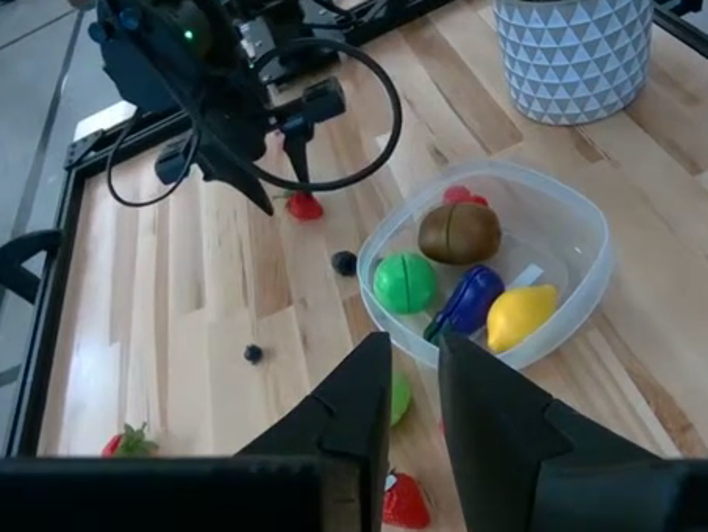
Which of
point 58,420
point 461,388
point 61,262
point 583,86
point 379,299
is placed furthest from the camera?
point 61,262

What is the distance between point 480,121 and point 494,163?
7.3cm

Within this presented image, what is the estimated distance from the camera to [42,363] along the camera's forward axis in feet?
1.75

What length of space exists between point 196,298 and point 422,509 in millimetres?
311

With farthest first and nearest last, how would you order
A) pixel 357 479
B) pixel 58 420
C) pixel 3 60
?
1. pixel 3 60
2. pixel 58 420
3. pixel 357 479

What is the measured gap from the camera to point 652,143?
425 mm

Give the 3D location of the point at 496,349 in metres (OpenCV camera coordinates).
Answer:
(0.093, 0.055, 0.327)

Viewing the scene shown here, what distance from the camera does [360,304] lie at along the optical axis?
0.44 meters

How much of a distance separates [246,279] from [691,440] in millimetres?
390

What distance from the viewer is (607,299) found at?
1.184 ft

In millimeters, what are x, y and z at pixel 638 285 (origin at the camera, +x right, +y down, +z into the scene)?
(208, 14, 358)

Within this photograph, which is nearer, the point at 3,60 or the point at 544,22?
the point at 544,22

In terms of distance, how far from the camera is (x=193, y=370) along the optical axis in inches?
18.34

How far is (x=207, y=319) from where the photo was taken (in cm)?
49.6

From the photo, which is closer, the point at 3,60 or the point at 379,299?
the point at 379,299

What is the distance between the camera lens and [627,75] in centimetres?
43.1

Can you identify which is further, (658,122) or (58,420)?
(58,420)

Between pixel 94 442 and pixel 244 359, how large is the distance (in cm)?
15.5

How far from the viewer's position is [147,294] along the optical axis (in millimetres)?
548

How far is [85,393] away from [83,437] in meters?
0.05

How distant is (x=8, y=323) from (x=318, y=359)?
7.154ft

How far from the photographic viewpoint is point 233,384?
0.44m

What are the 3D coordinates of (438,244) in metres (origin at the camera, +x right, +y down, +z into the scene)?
(0.065, -0.016, 0.387)
